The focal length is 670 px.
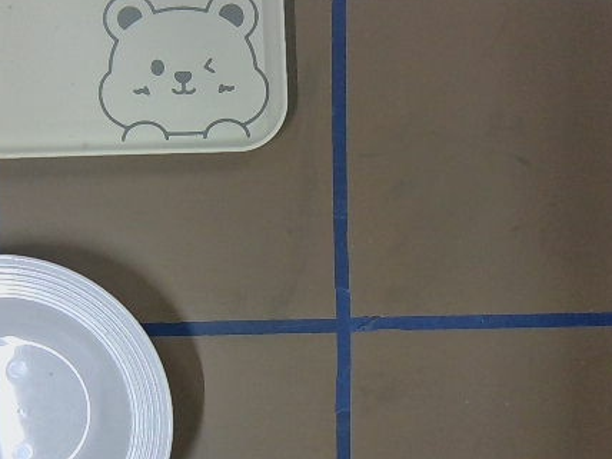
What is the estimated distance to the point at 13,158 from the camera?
0.462 metres

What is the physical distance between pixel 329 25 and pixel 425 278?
0.621 ft

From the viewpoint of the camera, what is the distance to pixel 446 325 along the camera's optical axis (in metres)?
0.474

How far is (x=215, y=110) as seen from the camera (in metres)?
0.464

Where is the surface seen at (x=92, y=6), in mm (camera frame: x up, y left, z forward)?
(152, 146, 461)

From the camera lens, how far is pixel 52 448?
18.23 inches

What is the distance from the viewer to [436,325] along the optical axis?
0.473 m

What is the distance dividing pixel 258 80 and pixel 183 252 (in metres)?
0.130

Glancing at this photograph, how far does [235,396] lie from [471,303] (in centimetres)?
18.1

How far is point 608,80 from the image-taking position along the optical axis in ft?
1.552

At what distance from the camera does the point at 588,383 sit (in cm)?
47.7

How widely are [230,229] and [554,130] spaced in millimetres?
239

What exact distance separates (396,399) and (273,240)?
14.4 centimetres

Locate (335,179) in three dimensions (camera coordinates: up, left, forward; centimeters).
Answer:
(3.5, -2.1, 46.9)

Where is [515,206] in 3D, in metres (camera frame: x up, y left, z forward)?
(0.016, -0.149, 0.473)

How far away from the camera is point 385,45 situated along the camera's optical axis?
468 millimetres

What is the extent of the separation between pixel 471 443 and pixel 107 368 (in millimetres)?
263

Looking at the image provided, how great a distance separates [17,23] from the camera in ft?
1.507
